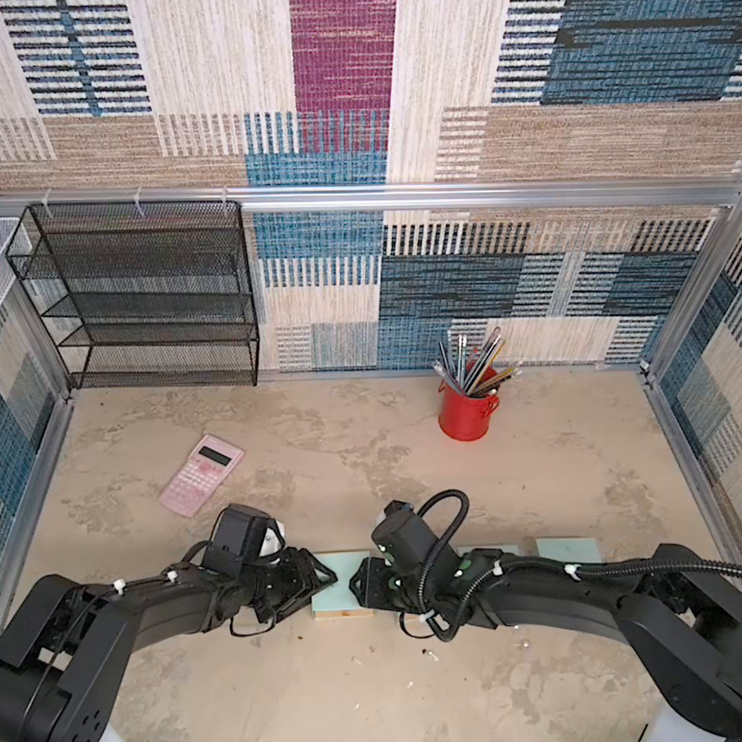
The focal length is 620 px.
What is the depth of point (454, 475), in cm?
109.3
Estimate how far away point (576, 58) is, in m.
0.825
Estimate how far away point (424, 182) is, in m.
0.960
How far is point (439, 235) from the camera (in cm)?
104.1
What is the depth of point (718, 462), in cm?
107.9
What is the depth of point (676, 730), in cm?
55.7
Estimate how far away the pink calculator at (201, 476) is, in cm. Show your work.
Real size ~ 15.7 cm
Edges: (174, 512), (228, 441)
Apparent size = sqrt((228 - 174)**2 + (512 - 441)**2) = 89 px
Distance = focal length * real size / apparent size = 620 * 15.7 / 89 = 109.4 cm
